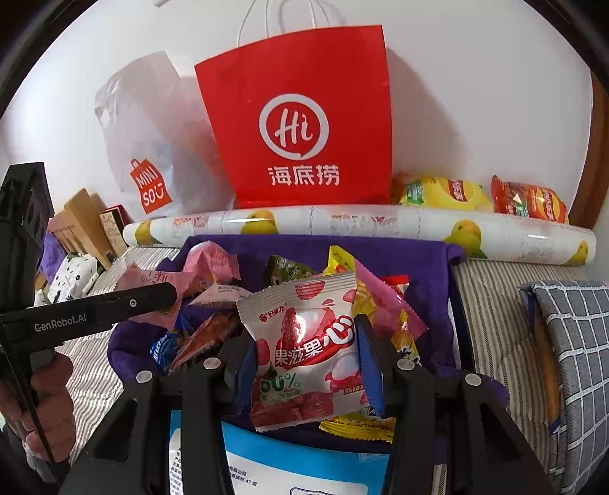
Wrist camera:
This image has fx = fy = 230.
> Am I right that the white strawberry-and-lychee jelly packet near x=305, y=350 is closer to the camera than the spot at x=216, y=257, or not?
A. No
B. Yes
B. Yes
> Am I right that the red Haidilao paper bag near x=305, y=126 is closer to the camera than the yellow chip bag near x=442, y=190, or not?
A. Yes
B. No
A. Yes
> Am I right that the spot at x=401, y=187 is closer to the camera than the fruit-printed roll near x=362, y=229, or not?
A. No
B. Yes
A. No
